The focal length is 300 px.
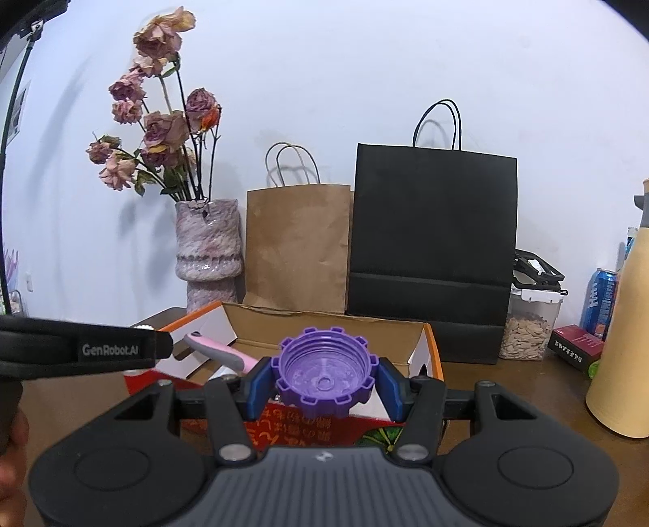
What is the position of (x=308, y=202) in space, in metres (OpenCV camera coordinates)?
(-0.030, -0.153, 0.496)

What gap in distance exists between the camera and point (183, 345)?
36.7 centimetres

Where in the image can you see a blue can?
(600, 300)

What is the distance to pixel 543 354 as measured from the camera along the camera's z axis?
0.413 metres

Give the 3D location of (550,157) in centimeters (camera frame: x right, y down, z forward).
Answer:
(43.1, -26.1, 41.5)

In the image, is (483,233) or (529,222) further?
(529,222)

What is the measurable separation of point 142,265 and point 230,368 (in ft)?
1.761

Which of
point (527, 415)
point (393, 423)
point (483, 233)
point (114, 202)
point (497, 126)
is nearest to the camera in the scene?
point (527, 415)

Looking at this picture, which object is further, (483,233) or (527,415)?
(483,233)

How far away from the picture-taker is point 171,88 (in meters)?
0.548

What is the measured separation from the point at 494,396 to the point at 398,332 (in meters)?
0.342

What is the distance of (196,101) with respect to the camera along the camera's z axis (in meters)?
0.360

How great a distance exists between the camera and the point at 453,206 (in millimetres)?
395

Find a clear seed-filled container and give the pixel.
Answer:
(527,324)

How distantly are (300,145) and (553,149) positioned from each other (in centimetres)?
50.4

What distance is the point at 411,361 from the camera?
16.33 inches

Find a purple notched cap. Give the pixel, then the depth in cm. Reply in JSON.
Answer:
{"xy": [323, 375], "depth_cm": 14.4}

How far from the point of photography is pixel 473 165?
374mm

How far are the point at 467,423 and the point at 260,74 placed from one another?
70.7 cm

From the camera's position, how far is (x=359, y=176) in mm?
422
